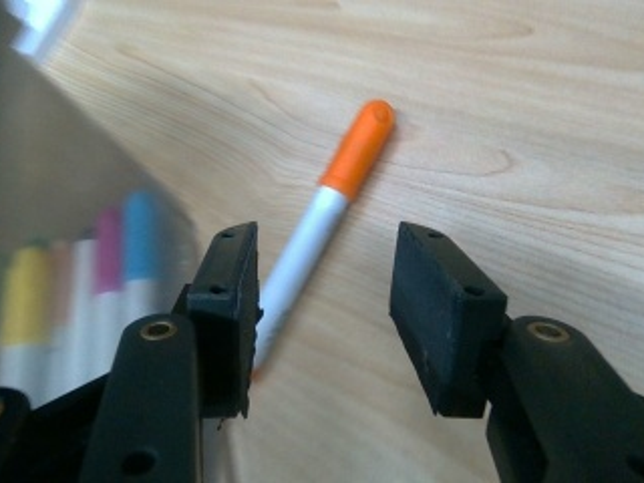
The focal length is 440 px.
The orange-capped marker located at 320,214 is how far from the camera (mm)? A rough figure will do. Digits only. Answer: 184
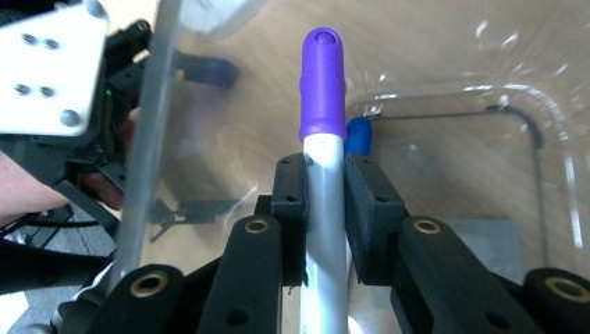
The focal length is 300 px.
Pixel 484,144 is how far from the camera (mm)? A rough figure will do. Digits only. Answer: 167
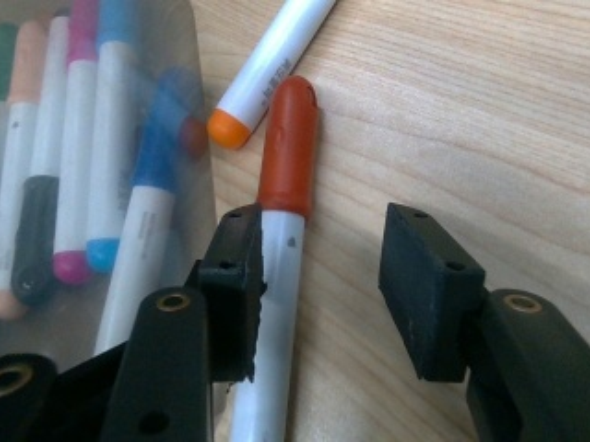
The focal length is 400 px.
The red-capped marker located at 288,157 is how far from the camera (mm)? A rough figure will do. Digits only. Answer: 123
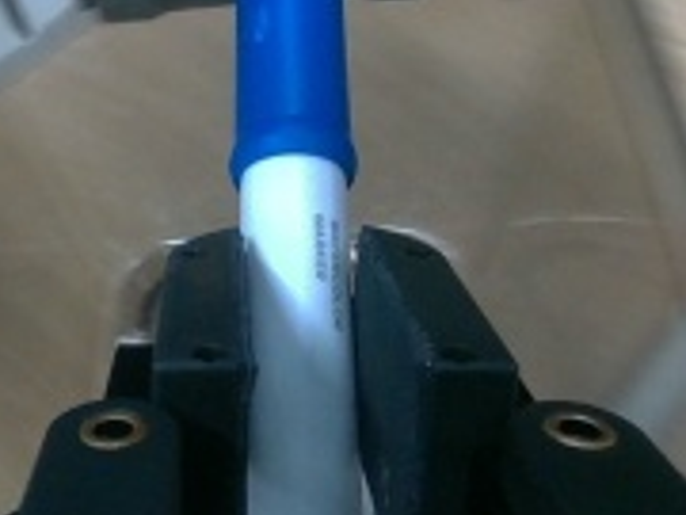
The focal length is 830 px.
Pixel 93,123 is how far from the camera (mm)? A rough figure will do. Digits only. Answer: 258
